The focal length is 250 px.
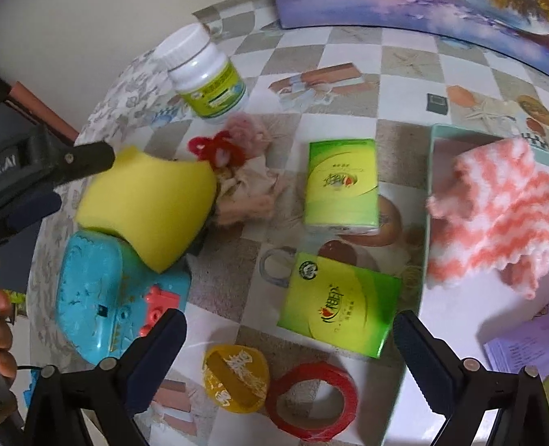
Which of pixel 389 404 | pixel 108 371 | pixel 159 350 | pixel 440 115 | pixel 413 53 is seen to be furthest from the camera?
pixel 413 53

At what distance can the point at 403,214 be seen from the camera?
0.502 feet

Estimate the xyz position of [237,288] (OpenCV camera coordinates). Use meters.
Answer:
(-0.028, 0.047, 0.177)

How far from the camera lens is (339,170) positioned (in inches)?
6.05

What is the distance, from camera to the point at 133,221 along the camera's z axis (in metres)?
0.131

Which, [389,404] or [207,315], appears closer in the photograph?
[389,404]

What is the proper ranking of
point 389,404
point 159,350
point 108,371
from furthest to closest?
point 389,404 → point 159,350 → point 108,371

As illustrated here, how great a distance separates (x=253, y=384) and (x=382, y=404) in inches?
3.34

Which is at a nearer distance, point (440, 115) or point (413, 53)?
point (440, 115)

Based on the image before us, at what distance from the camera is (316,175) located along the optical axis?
0.522ft

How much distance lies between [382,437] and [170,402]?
17.2cm

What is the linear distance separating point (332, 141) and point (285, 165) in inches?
1.83

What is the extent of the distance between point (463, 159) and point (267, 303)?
0.499 ft

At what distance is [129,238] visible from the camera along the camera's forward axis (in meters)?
0.130

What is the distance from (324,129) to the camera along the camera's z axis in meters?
0.197

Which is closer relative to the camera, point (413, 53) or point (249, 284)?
point (249, 284)

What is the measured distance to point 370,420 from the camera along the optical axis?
0.114m

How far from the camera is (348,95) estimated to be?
201 millimetres

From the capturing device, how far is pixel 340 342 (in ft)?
0.395

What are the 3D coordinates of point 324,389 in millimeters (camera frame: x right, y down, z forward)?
(31, 107, 133)

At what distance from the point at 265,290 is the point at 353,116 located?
0.158 m

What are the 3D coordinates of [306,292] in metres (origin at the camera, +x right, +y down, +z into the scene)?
(0.017, 0.038, 0.134)

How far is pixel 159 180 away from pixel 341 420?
0.601 feet
